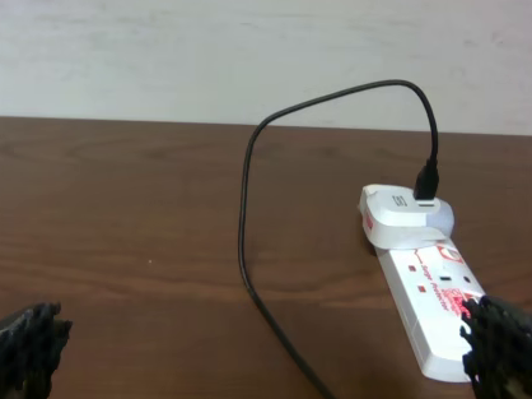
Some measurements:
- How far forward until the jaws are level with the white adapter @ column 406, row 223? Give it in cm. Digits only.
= 22.1
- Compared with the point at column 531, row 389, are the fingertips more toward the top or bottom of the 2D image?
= top
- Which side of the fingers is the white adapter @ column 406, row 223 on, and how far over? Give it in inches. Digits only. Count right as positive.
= 4.8
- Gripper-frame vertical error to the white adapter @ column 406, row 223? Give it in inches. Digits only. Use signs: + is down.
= 3.7
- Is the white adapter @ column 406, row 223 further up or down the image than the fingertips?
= up
